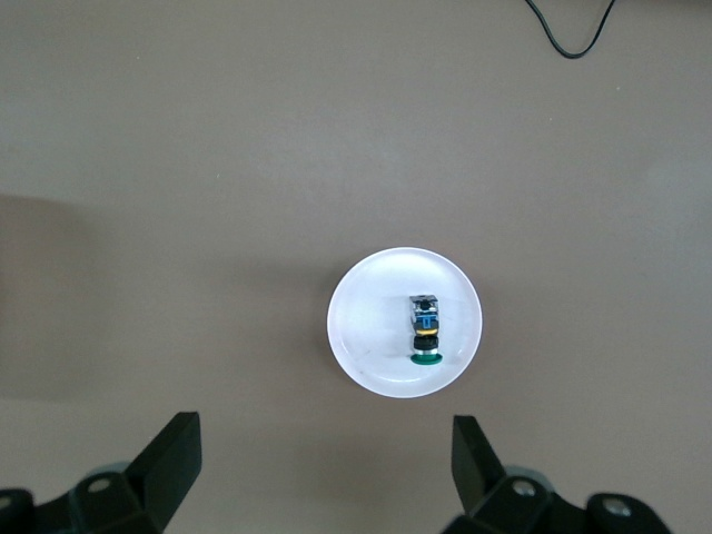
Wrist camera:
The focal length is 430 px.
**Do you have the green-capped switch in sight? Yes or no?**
yes

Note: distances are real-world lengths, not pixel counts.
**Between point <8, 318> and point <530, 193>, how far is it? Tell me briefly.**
Going straight from point <530, 193> to point <8, 318> covers 664 millimetres.

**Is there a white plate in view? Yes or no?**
yes

